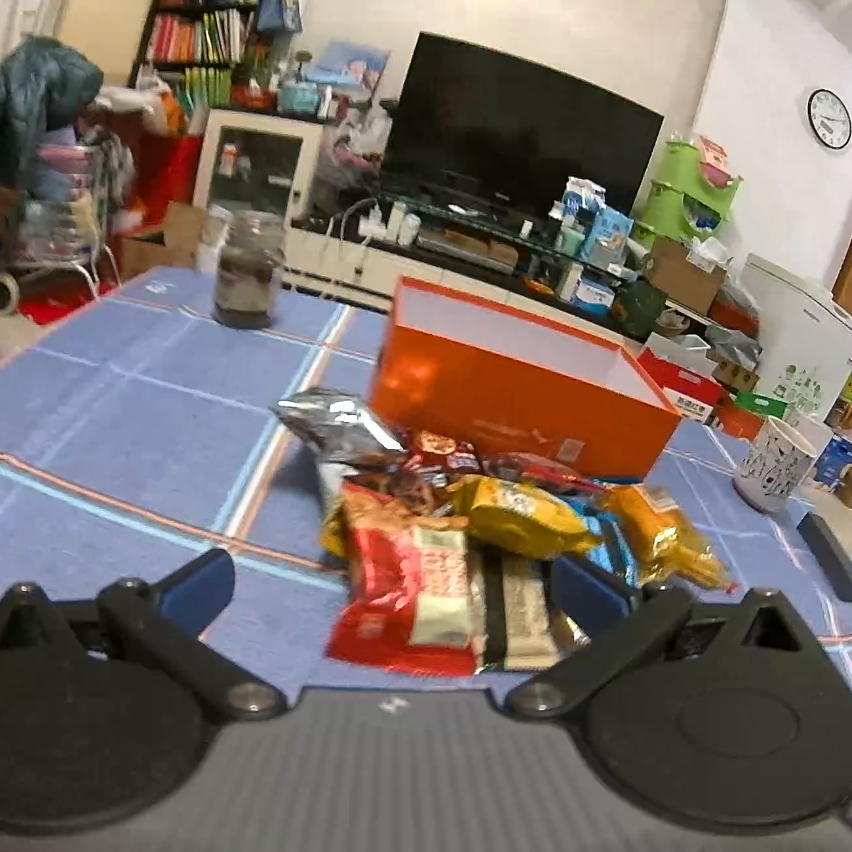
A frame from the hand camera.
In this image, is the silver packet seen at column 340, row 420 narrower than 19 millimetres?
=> no
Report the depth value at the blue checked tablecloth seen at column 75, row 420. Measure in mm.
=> I'd say 334 millimetres.
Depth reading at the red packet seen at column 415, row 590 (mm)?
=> Roughly 247 millimetres from the viewpoint.
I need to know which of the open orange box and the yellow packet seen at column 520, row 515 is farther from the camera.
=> The open orange box is the more distant one.
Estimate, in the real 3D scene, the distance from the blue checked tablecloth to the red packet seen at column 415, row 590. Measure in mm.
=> Straight line: 300 millimetres.
